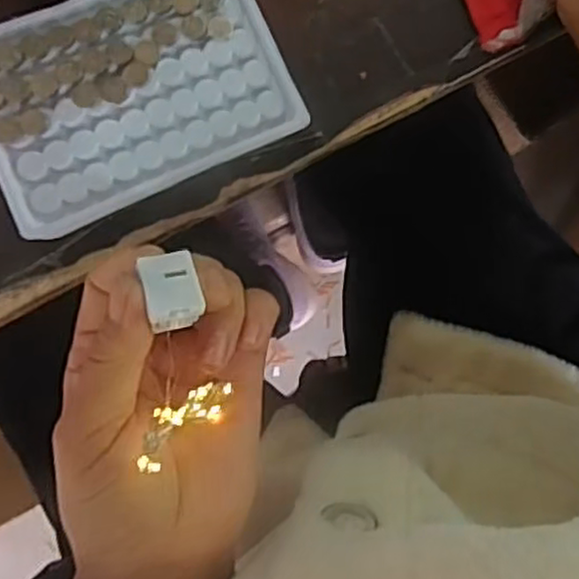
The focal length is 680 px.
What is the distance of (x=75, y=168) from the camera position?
1.053ft

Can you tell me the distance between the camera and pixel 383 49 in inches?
12.87

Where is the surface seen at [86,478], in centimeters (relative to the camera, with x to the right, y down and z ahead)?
(-6.5, 6.0, 26.8)

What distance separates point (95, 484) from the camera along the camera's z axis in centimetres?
26.9

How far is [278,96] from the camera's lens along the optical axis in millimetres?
312

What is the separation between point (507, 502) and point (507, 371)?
80 mm

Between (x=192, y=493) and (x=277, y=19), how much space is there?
21.4 centimetres

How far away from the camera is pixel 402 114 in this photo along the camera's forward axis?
0.331 m

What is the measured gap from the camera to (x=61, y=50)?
1.037ft

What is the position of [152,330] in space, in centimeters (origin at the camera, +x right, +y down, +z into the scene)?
(-4.6, 1.2, 26.6)

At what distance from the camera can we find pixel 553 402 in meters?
0.404

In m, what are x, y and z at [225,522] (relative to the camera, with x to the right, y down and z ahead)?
(-0.021, 0.086, 0.295)

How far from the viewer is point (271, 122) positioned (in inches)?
12.34

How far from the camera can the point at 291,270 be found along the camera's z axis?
0.916 metres
